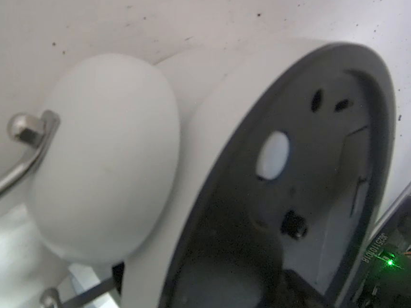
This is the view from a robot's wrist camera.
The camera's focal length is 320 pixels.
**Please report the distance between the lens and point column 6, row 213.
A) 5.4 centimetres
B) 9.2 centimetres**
B

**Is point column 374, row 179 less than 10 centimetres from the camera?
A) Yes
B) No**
B

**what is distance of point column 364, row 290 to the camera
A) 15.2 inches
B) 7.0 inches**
A

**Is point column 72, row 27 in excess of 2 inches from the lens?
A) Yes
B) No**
A

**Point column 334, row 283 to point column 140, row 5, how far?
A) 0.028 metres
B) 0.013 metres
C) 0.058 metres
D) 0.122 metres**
D

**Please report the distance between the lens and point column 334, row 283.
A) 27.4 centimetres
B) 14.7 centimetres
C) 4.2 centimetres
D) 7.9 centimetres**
B

